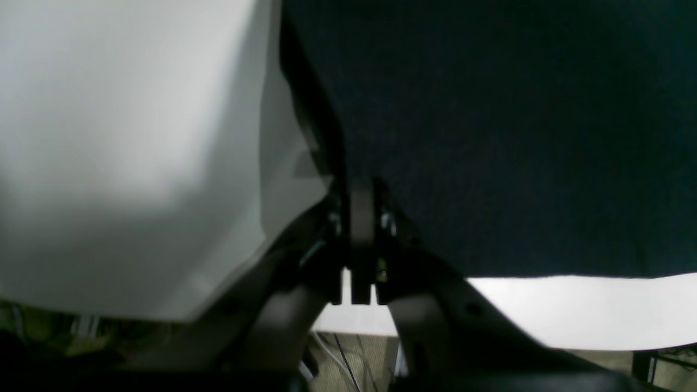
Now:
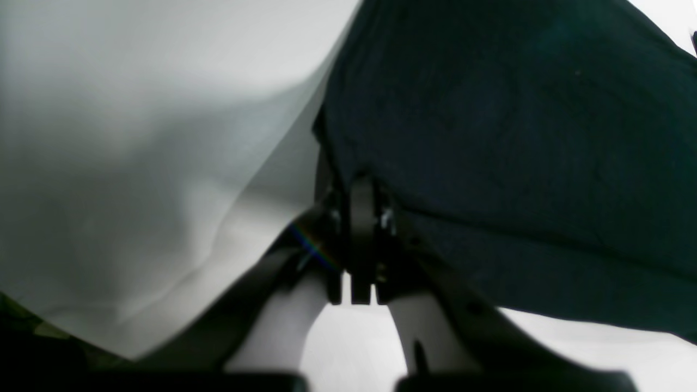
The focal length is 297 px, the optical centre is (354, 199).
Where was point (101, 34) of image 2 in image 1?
out of view
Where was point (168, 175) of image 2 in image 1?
[75, 93]
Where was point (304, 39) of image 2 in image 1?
out of view
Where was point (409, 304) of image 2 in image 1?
on the gripper
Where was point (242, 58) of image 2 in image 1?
out of view
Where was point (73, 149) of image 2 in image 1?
out of view
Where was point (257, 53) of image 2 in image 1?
out of view
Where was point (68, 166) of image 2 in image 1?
out of view
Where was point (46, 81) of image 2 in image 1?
out of view
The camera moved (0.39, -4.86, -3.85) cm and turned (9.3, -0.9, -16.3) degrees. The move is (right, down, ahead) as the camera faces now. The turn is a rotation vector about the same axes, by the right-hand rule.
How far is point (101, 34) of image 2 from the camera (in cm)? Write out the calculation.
Same point in image 1: out of view, so can't triangulate
Depth ~ 20.0 cm
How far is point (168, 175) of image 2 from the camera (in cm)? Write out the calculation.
Same point in image 1: (75, 93)
Lens distortion: small
With the camera's turn undone = (75, 93) rotated by (-9.3, 0.9, 16.3) degrees = (131, 79)
Disparity in y = 79 - 175 = -96 px
Pixels from centre = 79 - 199 = -120 px
Depth = (focal length * move down - pixels from centre * move ahead) / disparity = (297 * (-4.86) - (-120) * (-3.85)) / (-96) = (-1443.42 - 462) / (-96) = -1905.42 / (-96) = 19.8 cm
